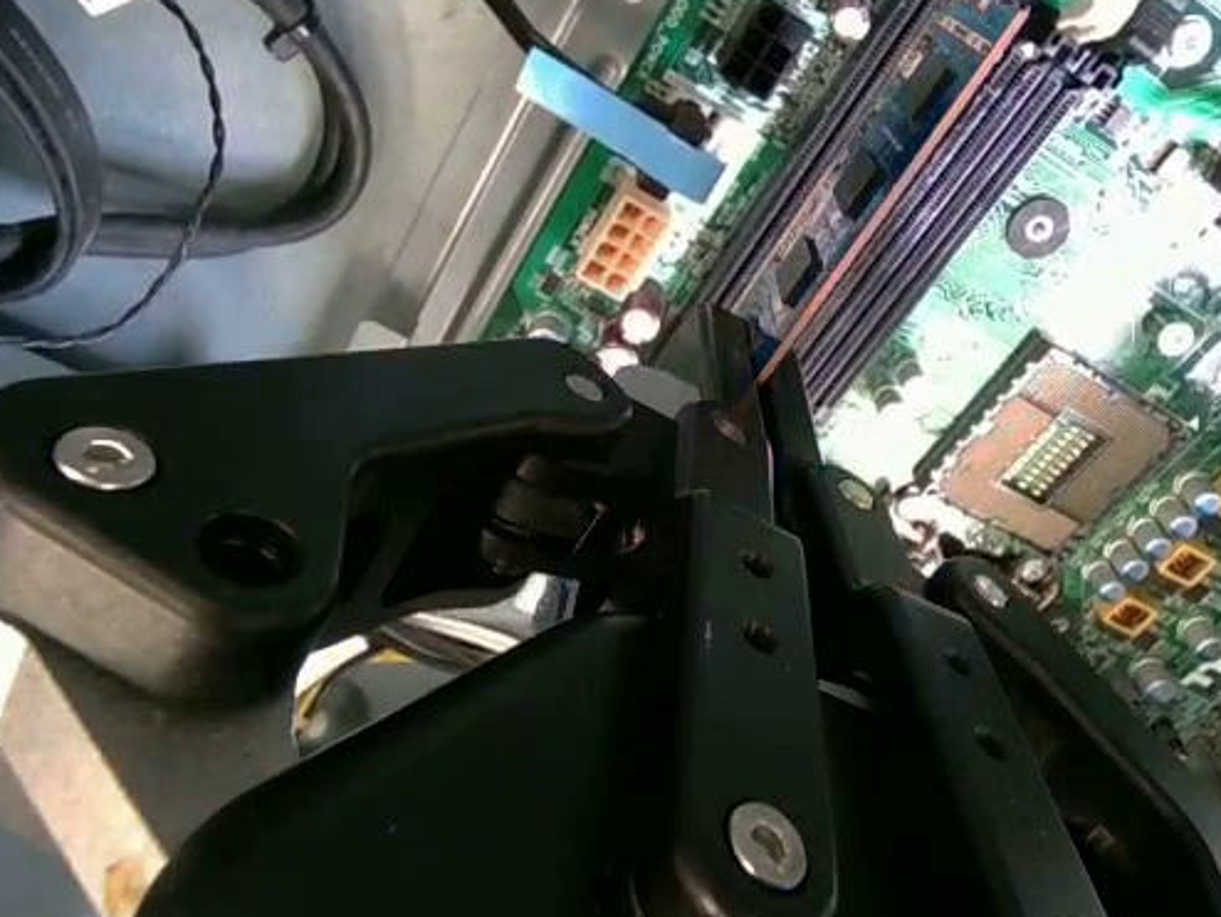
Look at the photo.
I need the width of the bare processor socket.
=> 3.9 cm
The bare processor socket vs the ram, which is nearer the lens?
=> the ram
